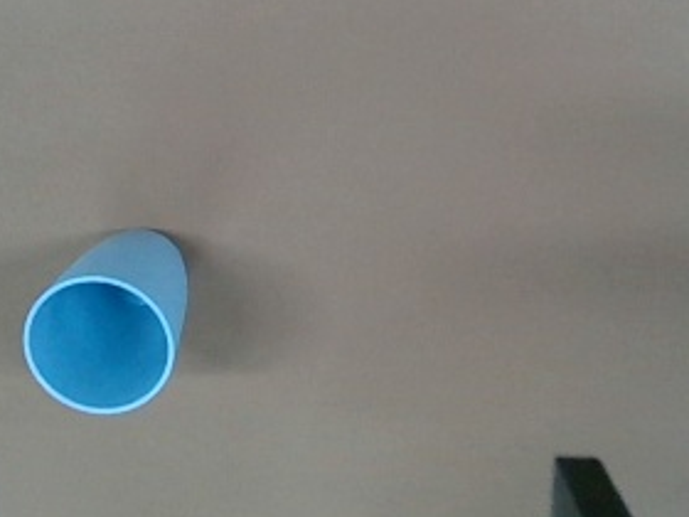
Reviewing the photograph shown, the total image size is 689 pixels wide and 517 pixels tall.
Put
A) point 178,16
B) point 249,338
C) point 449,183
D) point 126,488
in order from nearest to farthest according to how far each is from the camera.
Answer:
point 178,16 < point 449,183 < point 249,338 < point 126,488

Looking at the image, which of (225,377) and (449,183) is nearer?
(449,183)

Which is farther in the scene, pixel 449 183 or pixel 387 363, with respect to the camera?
pixel 387 363

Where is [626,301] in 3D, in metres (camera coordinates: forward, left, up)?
(0.605, -0.176, -0.026)

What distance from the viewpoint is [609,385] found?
2.054 feet

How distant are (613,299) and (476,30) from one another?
192 mm

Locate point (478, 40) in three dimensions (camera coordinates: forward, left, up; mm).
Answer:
(544, -78, 127)

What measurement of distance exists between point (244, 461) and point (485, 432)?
0.159 meters

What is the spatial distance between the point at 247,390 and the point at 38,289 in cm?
14.7

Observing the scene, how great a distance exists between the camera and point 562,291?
602 millimetres

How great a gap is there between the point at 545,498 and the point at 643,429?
8.0cm

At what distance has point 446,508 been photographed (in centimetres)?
66.2

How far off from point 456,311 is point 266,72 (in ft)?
0.627

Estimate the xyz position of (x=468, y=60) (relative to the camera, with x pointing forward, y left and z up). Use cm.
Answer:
(54.9, -7.3, 11.6)

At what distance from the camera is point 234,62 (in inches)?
21.67

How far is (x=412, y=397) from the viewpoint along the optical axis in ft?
2.070

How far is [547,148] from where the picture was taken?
568mm

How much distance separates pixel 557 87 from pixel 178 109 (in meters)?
0.225

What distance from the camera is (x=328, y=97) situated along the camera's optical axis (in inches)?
21.95

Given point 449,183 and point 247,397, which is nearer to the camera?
point 449,183

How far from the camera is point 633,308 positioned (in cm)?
60.7

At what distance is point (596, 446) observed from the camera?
64.3 centimetres

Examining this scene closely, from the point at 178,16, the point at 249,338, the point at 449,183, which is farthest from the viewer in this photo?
the point at 249,338
